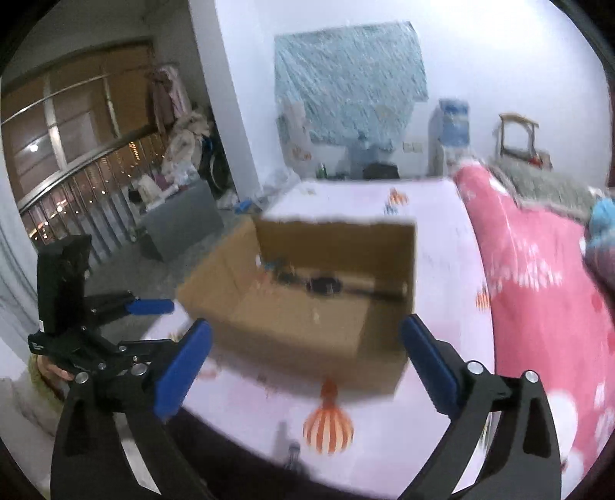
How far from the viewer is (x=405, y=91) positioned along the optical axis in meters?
1.44

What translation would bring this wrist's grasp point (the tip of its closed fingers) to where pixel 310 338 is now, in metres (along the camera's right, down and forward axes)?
(0.007, 0.085, 0.198)

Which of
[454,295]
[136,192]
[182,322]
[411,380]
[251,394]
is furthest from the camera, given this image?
[136,192]

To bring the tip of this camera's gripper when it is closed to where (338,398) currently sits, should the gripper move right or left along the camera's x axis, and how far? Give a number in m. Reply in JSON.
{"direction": "right", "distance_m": 0.039}

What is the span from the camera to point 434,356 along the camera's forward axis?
7.3 cm

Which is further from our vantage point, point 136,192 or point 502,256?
point 136,192

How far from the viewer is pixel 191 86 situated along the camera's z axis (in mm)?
1817

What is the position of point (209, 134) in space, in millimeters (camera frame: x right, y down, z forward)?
(-854, -1071, 1794)

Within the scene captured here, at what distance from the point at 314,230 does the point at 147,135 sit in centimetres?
270.6

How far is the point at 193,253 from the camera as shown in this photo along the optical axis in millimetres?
1538

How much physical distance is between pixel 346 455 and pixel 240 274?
0.34 meters

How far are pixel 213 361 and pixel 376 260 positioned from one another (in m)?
0.31

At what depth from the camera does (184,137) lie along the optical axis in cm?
172.5

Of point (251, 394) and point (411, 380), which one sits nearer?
point (411, 380)

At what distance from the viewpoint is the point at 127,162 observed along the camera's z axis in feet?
6.15

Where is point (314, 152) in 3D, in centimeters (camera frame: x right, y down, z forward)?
(8.9, -94.4, 205.0)

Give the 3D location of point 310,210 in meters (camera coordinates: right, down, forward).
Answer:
(0.015, -0.124, 0.662)

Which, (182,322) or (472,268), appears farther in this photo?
(182,322)

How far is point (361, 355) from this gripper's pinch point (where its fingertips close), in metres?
0.09

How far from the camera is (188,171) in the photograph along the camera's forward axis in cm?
160.6

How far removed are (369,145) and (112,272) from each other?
2559 millimetres

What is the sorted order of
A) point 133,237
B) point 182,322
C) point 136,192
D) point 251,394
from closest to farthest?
point 251,394
point 182,322
point 136,192
point 133,237

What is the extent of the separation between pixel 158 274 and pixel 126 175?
1.42m

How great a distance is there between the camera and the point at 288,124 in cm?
186.6

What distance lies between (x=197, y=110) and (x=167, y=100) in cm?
37.6

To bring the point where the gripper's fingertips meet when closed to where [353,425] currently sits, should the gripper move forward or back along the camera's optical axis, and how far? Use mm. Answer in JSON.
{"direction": "forward", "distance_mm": 88}

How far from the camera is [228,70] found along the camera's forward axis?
1298 millimetres
